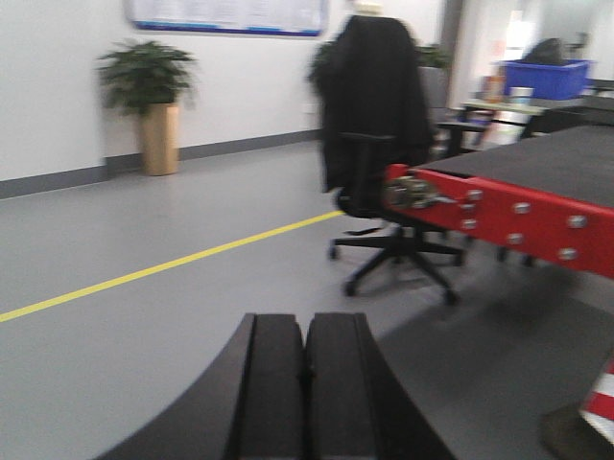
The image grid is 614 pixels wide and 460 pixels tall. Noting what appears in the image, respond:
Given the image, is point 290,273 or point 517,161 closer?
point 517,161

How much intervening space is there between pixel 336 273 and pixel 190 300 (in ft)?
2.205

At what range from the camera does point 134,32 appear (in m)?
3.172

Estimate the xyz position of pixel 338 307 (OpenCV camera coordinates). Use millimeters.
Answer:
(155, 389, 1871)

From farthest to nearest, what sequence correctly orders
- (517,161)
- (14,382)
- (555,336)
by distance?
(555,336), (14,382), (517,161)

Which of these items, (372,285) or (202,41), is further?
(202,41)

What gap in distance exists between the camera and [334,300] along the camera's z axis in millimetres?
1935

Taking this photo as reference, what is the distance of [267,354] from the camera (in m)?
0.102

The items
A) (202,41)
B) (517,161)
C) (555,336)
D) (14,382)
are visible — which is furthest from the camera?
(202,41)

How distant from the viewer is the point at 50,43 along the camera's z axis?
285.3 cm

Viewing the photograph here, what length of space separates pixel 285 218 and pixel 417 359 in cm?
137.0

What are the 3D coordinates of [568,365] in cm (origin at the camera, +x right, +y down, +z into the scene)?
(91.0, 53.0, 160.9)

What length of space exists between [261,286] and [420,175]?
1195 millimetres

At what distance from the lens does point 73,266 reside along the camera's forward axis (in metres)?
2.071

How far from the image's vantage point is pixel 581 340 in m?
1.760

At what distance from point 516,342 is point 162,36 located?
9.183 ft

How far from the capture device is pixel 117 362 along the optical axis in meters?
1.549

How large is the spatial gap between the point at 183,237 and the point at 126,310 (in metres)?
0.637

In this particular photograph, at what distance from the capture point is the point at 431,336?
174.0 cm

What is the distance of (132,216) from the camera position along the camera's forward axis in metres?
2.533

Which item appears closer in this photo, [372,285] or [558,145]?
[558,145]

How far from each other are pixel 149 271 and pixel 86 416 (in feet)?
2.746

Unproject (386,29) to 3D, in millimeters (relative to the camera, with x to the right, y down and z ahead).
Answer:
(299, -621, 1630)
